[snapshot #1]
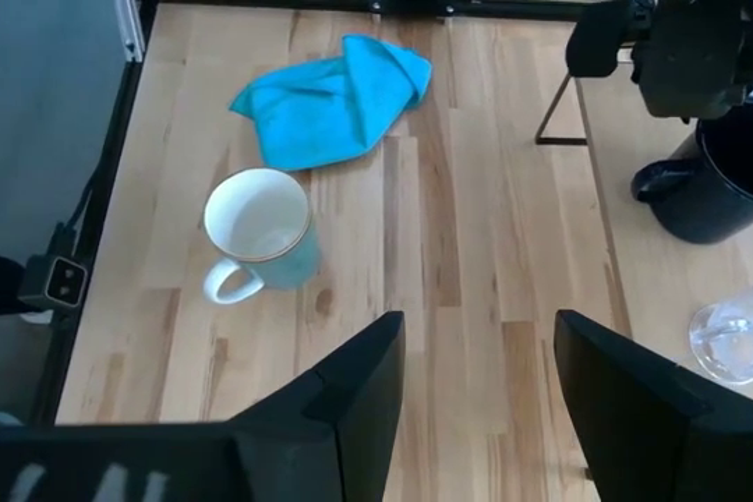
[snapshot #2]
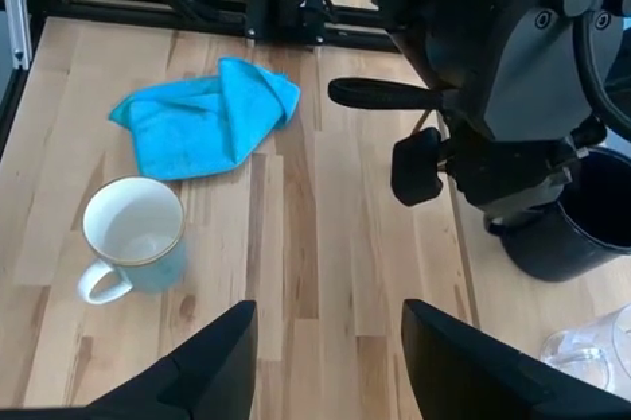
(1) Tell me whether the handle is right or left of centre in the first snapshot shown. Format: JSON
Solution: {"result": "right"}
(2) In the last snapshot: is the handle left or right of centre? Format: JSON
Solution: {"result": "left"}
